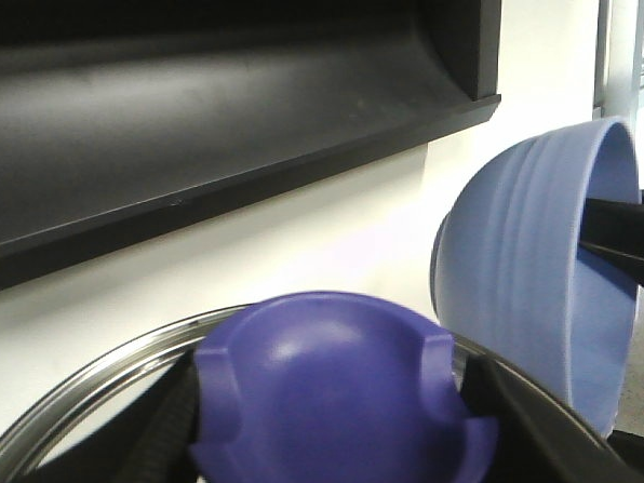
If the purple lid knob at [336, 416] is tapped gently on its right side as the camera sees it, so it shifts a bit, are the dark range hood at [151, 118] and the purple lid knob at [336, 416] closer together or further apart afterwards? Closer together
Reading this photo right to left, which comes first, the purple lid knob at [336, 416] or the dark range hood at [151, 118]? The purple lid knob
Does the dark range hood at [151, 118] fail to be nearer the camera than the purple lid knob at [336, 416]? Yes
